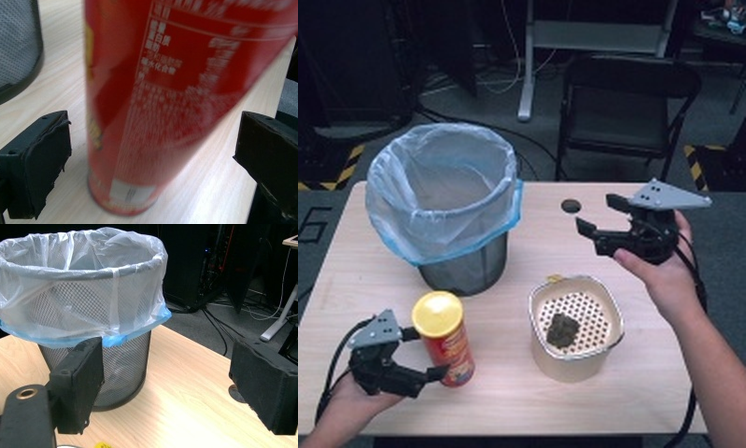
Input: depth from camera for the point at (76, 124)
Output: 21.1 cm
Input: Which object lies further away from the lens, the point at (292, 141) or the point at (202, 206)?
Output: the point at (202, 206)
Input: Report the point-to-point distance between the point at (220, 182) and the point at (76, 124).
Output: 15.6 cm
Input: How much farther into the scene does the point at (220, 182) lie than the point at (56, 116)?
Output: 12.6 cm
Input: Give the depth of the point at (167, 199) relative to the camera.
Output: 18.5 cm
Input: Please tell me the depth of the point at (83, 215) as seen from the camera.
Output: 16.1 cm
